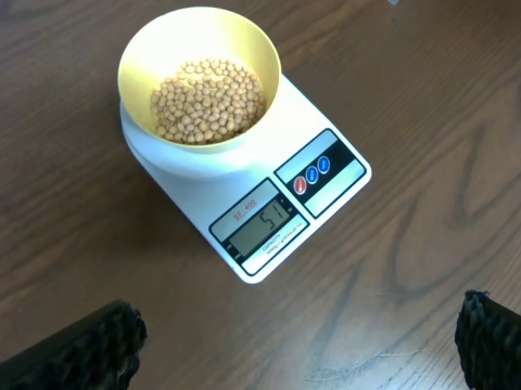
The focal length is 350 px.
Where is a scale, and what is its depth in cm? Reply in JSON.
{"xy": [315, 113], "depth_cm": 32.9}
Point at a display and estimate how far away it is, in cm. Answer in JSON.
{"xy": [267, 221], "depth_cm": 30.1}
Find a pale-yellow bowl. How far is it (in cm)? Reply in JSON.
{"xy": [141, 49], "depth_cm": 26.8}
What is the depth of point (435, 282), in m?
0.316
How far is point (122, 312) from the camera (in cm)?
8.7
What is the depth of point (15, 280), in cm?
28.7
